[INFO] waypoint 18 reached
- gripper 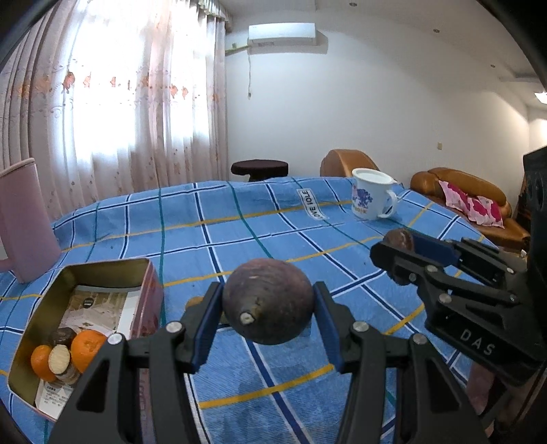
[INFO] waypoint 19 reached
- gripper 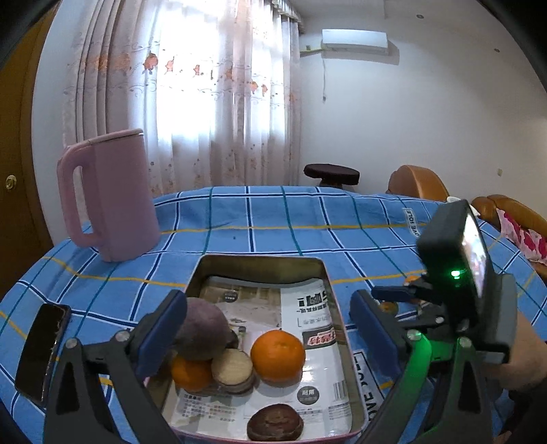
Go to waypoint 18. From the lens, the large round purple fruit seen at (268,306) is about 3.6 inches away.
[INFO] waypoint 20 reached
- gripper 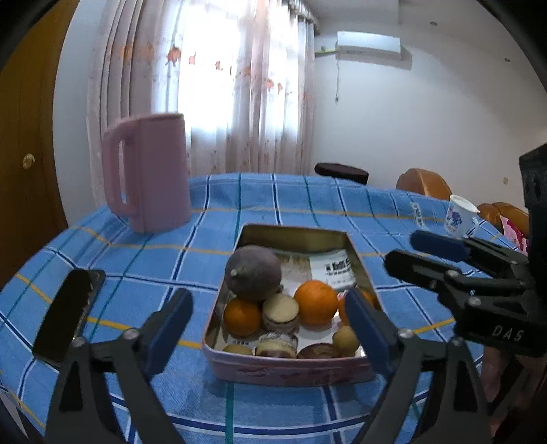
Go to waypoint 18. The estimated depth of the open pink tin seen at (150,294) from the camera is 7.1 inches.
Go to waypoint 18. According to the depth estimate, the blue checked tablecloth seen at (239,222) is 15.5 inches from the camera.
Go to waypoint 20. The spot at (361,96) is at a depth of 77.2 inches.
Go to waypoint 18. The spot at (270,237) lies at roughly 13.7 inches from the camera.
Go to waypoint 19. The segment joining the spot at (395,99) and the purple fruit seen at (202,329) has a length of 108.7 inches.
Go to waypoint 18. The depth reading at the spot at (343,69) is 71.3 inches.
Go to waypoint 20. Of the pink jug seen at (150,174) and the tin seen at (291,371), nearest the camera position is the tin.
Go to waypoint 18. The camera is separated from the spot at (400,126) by 78.6 inches.
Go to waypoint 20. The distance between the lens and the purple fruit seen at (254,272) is 6.5 inches.
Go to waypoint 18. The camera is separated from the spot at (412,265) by 4.0 inches.
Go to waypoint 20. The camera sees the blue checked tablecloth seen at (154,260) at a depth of 10.6 inches.
